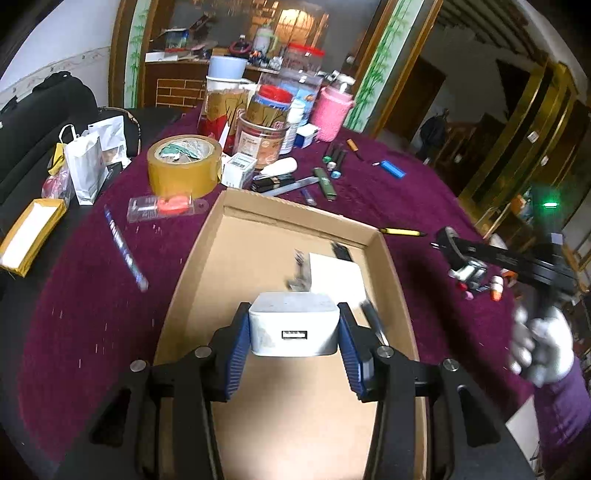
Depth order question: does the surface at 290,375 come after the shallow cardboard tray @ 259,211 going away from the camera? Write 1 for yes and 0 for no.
0
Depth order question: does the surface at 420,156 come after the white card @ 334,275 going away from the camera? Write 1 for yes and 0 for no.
1
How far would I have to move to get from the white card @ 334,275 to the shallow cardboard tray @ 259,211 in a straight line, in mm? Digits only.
119
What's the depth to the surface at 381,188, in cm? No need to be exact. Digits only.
46
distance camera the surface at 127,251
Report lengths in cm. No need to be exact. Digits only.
19
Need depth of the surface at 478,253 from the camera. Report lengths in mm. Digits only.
196
